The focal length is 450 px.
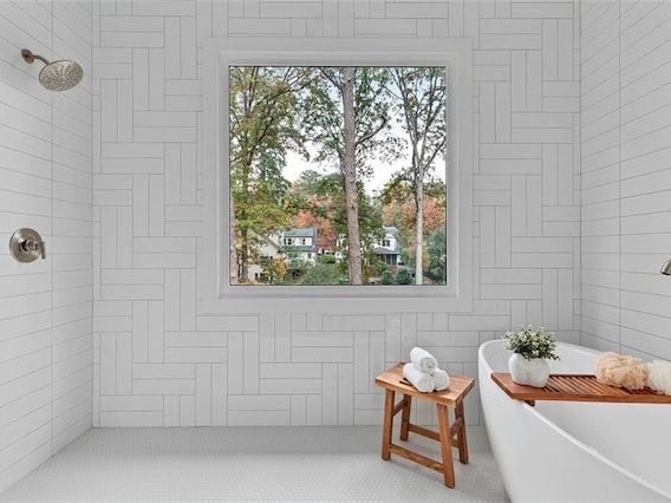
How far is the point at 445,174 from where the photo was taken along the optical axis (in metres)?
2.46

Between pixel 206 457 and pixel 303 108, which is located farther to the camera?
pixel 303 108

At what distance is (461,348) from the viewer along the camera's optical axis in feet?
7.83

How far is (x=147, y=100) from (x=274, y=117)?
66 cm

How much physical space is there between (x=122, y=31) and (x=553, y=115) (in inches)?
90.1

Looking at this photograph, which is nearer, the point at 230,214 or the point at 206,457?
the point at 206,457

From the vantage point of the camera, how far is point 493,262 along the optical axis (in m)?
2.38

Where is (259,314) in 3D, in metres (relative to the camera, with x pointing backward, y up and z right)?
(-2.39, -0.33, -0.40)

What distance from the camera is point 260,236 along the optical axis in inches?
98.3

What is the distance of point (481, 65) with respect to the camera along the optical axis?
7.78ft

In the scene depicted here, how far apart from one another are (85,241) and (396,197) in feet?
5.34

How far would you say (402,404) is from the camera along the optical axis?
218 centimetres

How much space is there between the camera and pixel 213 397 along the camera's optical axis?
239 cm

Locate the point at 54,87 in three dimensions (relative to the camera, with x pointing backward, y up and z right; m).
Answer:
(-1.86, 0.67, -1.14)

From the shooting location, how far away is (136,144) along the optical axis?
2.38m

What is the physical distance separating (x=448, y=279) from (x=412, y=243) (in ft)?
0.89

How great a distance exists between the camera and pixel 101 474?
6.36 ft

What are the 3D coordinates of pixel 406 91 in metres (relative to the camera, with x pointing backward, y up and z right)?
(-2.49, 0.88, 0.39)

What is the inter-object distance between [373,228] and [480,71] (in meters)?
0.99

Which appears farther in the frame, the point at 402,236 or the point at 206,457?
the point at 402,236

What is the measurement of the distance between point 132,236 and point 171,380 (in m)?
0.78
